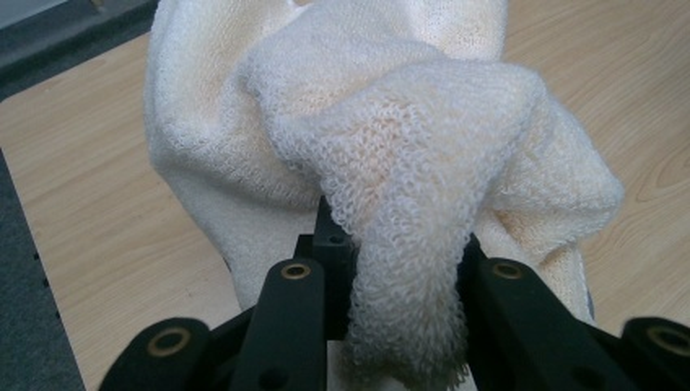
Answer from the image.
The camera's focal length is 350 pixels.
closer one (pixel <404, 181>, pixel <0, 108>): Pixel <404, 181>
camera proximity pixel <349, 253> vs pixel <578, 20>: Pixel <349, 253>
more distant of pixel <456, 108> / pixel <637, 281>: Pixel <637, 281>
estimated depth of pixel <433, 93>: 3.2 in
